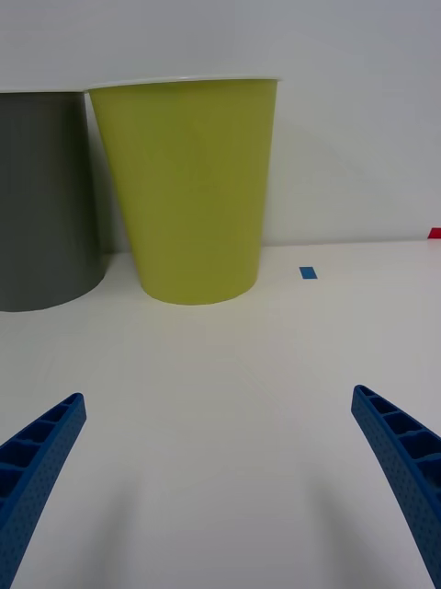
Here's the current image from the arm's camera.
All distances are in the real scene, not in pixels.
Measured point to point, point (154, 74) and point (388, 17) are 11.7 inches apart.
In camera coordinates, point (154, 74) has a depth of 18.3 inches.
The vector from point (35, 60) to point (180, 225) has a length of 12.1 inches.
Looking at point (388, 17) and point (26, 339), the one further back is point (388, 17).
Between point (324, 278) and point (227, 460), the one more in the foreground is point (227, 460).
Between point (180, 225) and point (35, 60), the lens is nearest to point (180, 225).
Point (227, 460) and point (26, 339) sit about 10.1 inches from each other.
